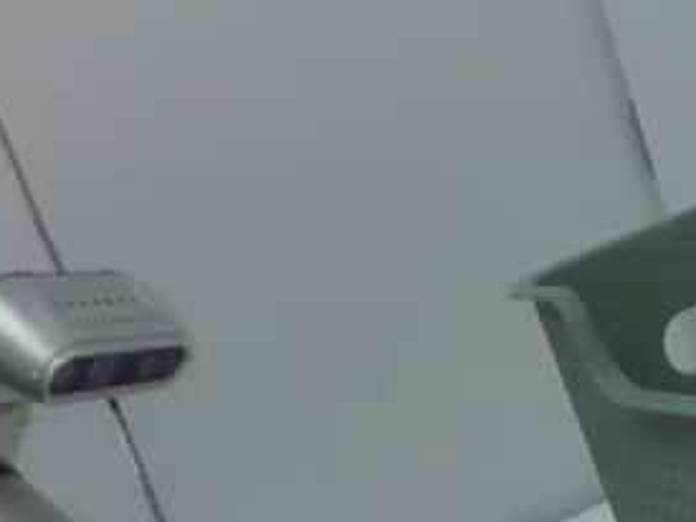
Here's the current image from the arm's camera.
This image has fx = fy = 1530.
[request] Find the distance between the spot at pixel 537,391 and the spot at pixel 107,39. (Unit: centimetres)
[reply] 32.9 cm
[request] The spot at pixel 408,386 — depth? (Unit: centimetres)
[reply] 92.6 cm
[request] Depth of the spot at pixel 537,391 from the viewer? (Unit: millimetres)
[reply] 947 mm
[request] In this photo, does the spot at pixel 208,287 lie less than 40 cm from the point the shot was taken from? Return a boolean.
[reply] false
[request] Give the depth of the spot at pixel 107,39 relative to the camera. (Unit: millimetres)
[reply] 881 mm
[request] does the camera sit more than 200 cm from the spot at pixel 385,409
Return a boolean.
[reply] false
